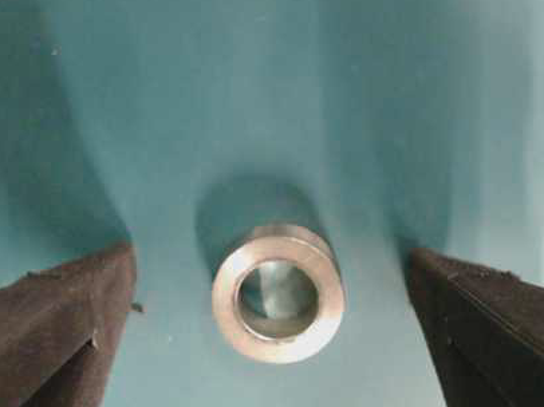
Depth to the washer near (276, 293), please. (in cm) Approx. 16.2 cm
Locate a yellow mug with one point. Can't see any yellow mug
